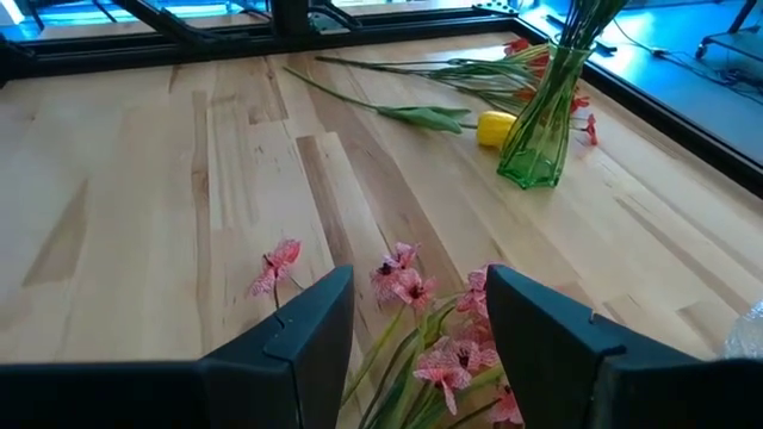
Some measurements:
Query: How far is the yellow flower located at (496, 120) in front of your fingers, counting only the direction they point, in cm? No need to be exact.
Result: 31 centimetres
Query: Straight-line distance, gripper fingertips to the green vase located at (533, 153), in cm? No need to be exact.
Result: 29 centimetres
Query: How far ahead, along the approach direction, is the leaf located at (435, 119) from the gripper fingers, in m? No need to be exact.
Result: 0.34 metres
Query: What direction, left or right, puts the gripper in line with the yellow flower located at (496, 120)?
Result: right
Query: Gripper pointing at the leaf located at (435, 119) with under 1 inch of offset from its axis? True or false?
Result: false
